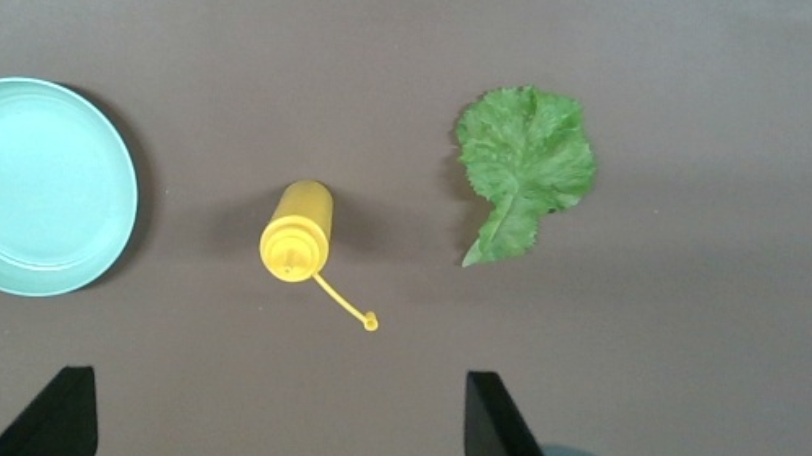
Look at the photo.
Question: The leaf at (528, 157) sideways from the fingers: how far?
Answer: 189 millimetres to the right or so.

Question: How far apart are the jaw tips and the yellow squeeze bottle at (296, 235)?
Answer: About 263 millimetres from the yellow squeeze bottle at (296, 235).

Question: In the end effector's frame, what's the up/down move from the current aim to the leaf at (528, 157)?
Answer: Move 14 millimetres up.

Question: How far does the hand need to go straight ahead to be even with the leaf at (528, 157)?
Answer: Close to 387 millimetres.

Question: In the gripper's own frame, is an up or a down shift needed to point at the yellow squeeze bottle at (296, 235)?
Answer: To aim directly at the yellow squeeze bottle at (296, 235), the end effector must shift, in its own frame, down.

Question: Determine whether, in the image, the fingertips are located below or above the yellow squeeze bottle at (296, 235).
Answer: In the image, the fingertips are below the yellow squeeze bottle at (296, 235).

